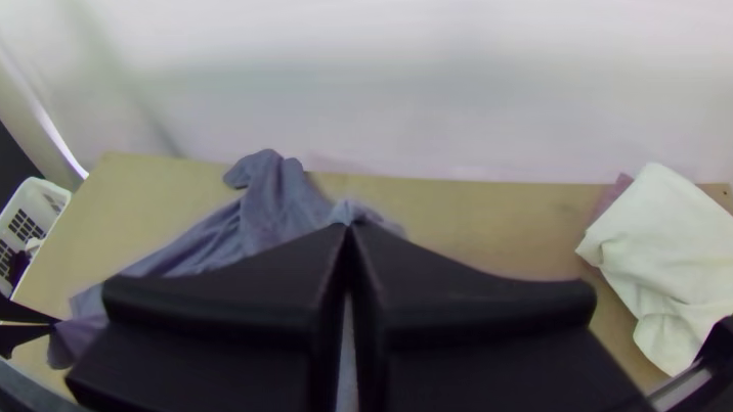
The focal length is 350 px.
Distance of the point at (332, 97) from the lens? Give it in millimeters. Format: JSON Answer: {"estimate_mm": 487}
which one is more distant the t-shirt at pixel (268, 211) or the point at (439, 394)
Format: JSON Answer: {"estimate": "t-shirt at pixel (268, 211)"}
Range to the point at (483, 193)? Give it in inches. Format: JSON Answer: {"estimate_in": 16.5}
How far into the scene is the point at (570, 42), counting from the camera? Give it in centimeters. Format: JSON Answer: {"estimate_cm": 33.4}
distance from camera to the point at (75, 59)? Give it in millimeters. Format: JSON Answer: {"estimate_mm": 518}
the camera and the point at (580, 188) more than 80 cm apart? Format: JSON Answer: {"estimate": false}
